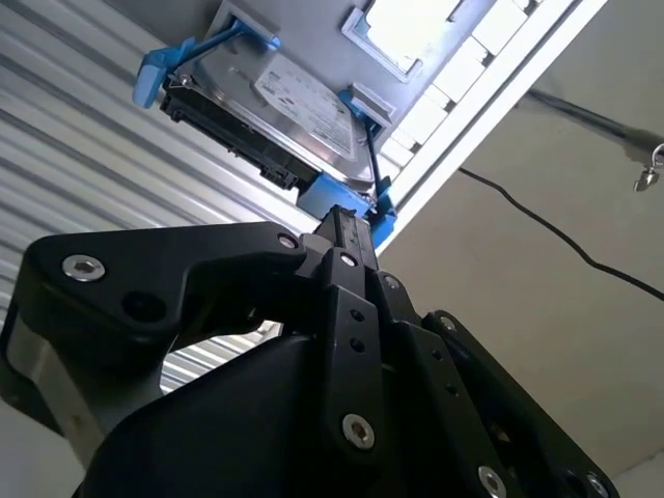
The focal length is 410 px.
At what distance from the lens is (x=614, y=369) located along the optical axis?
1.821 meters

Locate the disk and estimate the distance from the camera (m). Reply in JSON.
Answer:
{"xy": [281, 109], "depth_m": 0.190}

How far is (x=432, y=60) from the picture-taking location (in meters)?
0.288

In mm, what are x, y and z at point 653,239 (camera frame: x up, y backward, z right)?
(28, -1429, 1136)

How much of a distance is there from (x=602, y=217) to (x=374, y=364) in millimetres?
1587

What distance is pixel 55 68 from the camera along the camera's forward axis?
1.011 ft

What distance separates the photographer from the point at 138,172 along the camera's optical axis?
1.149 feet

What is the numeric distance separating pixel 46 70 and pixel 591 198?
1.485m

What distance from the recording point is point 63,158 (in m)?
0.344

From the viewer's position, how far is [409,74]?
0.291 m

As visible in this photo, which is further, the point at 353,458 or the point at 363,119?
the point at 363,119

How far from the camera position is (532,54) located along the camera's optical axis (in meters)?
0.297

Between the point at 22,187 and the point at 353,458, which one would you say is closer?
the point at 353,458

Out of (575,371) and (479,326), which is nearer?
(479,326)

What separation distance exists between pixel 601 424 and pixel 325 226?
8.166 ft

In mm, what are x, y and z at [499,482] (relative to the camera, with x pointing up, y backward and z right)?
(-38, -66, 28)

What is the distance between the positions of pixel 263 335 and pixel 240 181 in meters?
0.187

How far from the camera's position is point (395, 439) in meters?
0.077
